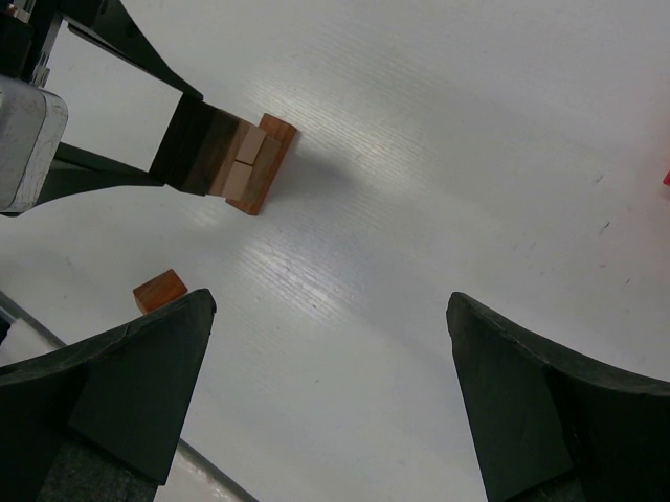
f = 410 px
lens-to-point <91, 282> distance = 444 mm
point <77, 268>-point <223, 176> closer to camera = Point <223, 176>
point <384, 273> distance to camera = 354 mm
